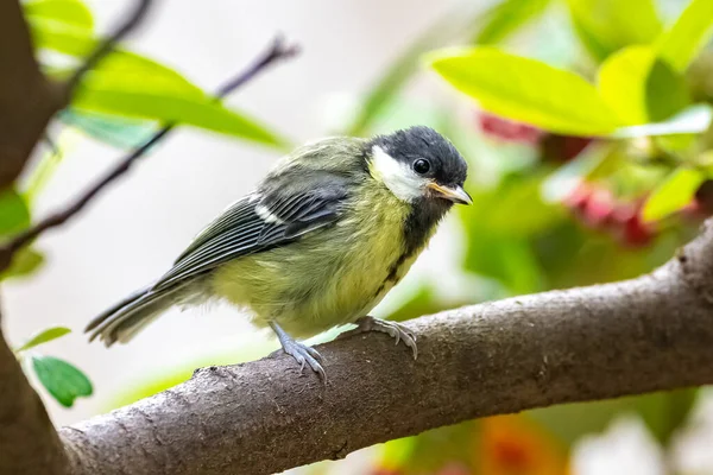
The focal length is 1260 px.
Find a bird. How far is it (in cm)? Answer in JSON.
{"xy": [313, 240], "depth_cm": 35.4}
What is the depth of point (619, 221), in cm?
37.7
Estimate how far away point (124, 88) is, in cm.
31.0
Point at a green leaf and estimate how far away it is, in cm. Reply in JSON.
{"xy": [145, 88], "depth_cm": 31.0}
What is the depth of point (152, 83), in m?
0.312
